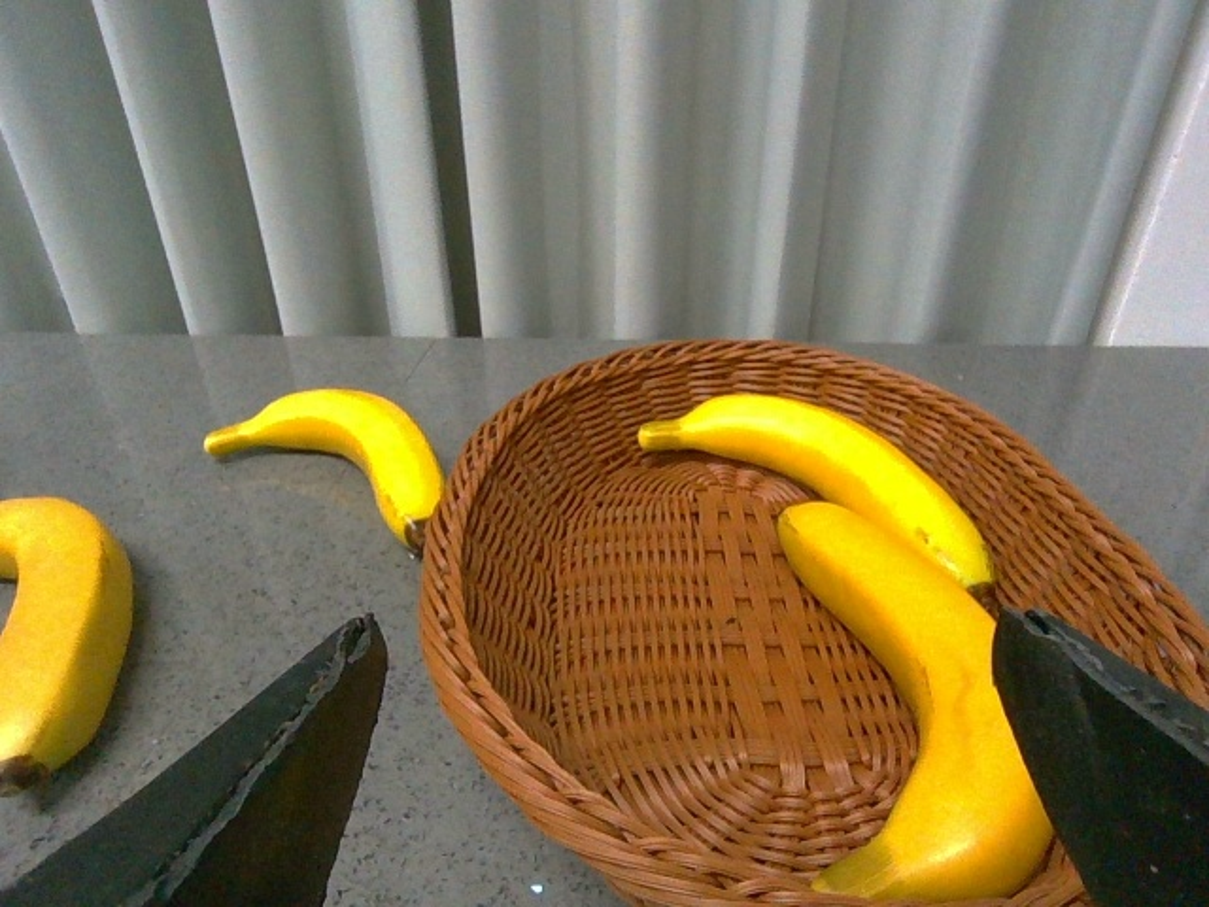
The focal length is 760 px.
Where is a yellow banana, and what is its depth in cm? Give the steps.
Position in the image: (817, 444)
Edge pixels: (692, 410), (979, 532)
Span in pixels = √((979 − 692)² + (532 − 410)²) = 312 px
Actual span ≈ 15.9 cm
Distance = focal length × actual span / span in pixels = 760 × 15.9 / 312 = 38.7 cm
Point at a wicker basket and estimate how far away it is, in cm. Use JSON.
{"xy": [635, 666], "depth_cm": 29.5}
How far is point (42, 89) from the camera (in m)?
0.567
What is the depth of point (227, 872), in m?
0.067
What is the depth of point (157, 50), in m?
0.553
